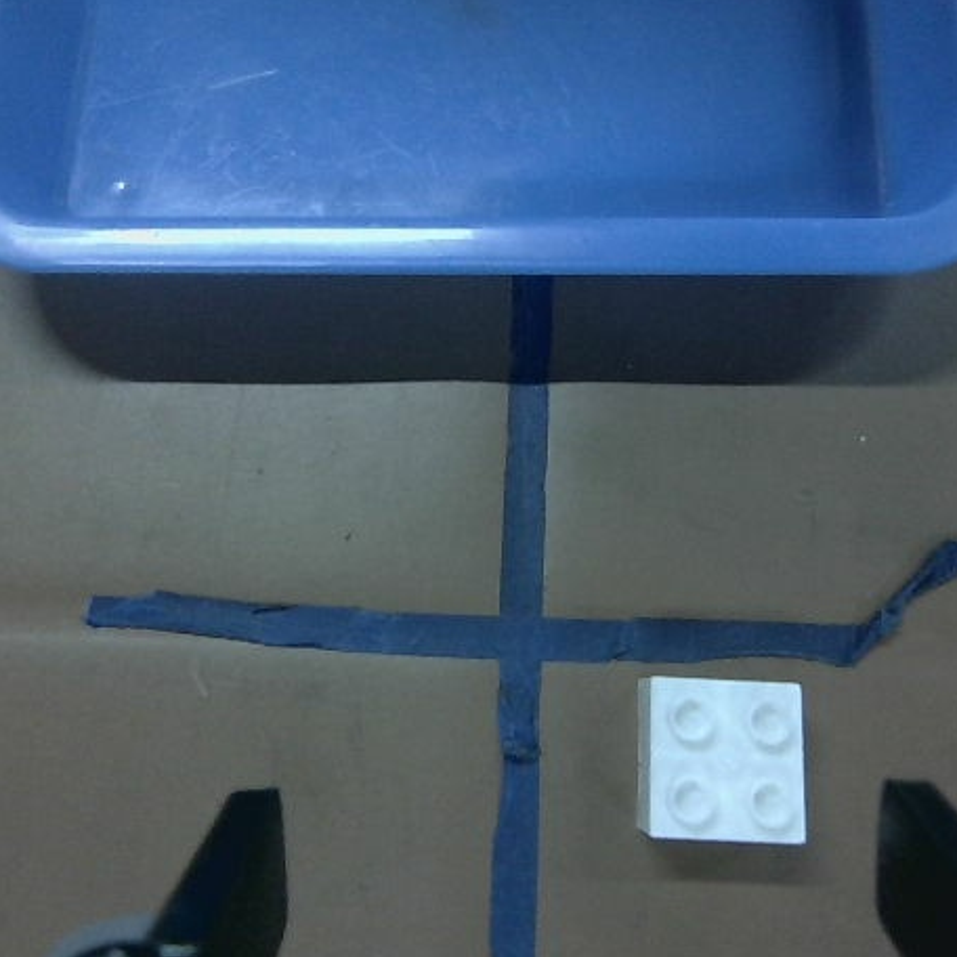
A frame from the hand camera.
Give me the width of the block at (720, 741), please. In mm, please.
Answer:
About 34 mm.
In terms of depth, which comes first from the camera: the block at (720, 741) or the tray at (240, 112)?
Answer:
The block, it seems.
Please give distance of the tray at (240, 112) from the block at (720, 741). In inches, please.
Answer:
Best guess: 8.1 in.
